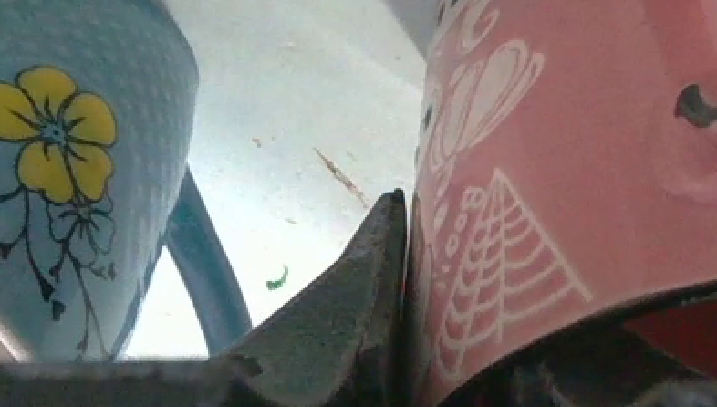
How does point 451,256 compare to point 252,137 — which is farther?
point 252,137

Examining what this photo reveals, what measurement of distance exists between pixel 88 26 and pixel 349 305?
10.0 centimetres

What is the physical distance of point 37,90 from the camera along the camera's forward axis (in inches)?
5.52

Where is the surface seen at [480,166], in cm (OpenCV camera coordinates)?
(1.6, -0.5, 9.8)

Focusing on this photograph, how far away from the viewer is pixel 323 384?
0.233ft

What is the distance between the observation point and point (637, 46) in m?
0.096

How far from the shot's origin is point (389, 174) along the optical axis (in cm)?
22.2

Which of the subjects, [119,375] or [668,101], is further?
[668,101]

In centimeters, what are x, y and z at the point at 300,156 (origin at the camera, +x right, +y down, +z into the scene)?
(-1.6, -1.4, 22.2)

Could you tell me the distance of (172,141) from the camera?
0.581 feet

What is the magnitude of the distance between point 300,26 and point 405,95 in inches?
1.27

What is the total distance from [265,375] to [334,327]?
0.015 m

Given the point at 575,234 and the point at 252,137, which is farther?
the point at 252,137

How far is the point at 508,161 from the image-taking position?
0.307ft

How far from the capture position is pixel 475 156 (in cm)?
10.1

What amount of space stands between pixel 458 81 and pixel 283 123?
10.3 cm

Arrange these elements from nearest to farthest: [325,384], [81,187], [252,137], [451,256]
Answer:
[325,384] < [451,256] < [81,187] < [252,137]

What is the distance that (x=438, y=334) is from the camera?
90 mm

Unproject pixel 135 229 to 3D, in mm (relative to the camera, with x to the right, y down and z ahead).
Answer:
(-40, 4, 150)

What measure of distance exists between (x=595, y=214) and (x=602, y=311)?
0.44 inches

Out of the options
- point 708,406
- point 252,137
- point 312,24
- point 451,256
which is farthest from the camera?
point 252,137

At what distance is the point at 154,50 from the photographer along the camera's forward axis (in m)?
0.182

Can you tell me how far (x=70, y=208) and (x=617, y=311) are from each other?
9.4cm
